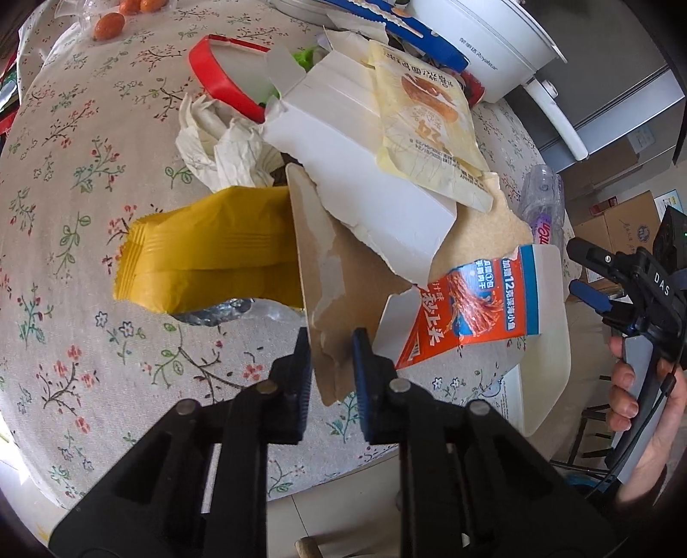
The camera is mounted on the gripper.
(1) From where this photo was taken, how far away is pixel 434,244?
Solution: 15.2 centimetres
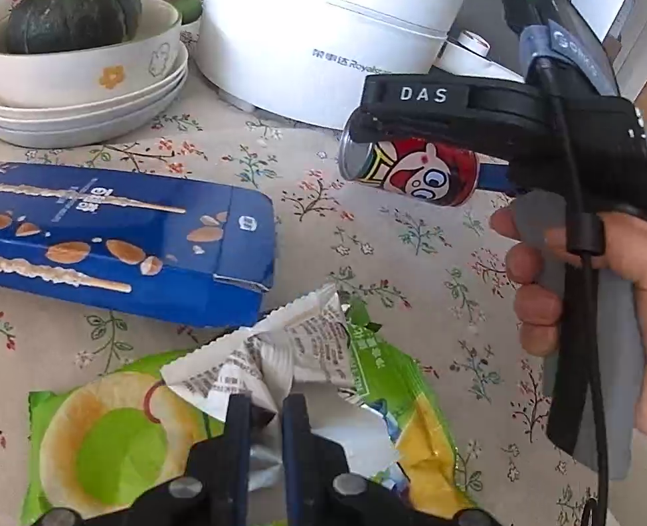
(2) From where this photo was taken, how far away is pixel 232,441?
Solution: 8.7 centimetres
